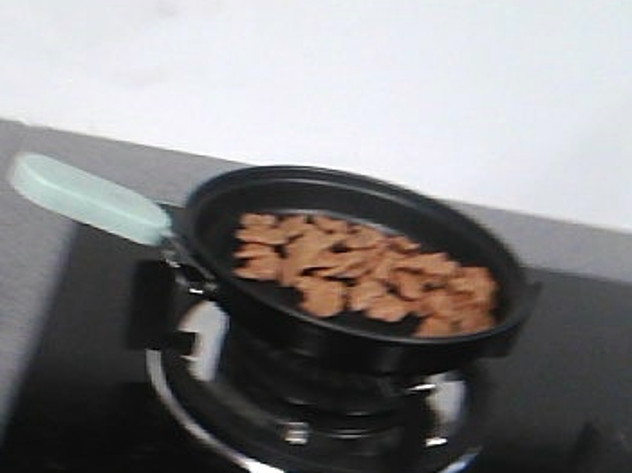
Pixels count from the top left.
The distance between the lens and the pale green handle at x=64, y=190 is 34 cm.
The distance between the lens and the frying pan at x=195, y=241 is 39 cm.
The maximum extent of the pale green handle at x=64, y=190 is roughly 6 cm.
